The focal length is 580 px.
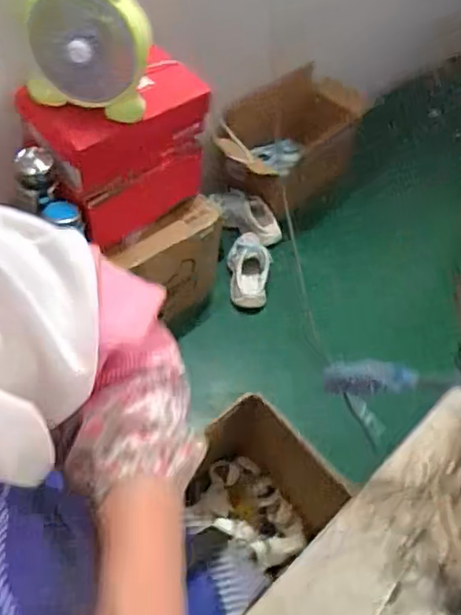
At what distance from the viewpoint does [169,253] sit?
1295 millimetres

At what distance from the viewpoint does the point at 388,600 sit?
1.600 feet

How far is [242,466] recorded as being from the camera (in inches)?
45.94

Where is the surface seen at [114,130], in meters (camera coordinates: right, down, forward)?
(-0.222, -0.338, 1.080)

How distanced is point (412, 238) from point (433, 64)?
117.3 centimetres

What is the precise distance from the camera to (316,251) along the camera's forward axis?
163.2 centimetres

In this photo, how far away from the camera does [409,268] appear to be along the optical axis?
1558 millimetres

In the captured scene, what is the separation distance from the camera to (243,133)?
1699 millimetres

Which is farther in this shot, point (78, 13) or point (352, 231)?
point (352, 231)

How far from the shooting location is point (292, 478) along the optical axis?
1.14 metres

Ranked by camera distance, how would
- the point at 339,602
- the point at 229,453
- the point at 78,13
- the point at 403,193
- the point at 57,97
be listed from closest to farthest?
the point at 339,602, the point at 78,13, the point at 57,97, the point at 229,453, the point at 403,193

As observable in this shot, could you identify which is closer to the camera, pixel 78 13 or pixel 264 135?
pixel 78 13

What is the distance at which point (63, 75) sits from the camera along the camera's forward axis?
1026 millimetres

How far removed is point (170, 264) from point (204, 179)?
41.9 cm

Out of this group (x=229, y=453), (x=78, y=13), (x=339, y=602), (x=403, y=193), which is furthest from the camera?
(x=403, y=193)

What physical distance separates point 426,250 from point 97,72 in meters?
1.00

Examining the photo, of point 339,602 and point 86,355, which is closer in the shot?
point 86,355

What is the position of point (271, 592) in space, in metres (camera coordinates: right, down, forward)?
(0.032, 0.227, 0.473)

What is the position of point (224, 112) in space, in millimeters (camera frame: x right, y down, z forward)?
(-19, -557, 1634)

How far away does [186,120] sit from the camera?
1.15 meters

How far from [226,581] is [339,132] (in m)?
1.34

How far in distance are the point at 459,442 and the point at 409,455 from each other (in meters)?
0.05

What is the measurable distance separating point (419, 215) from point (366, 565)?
1301 mm
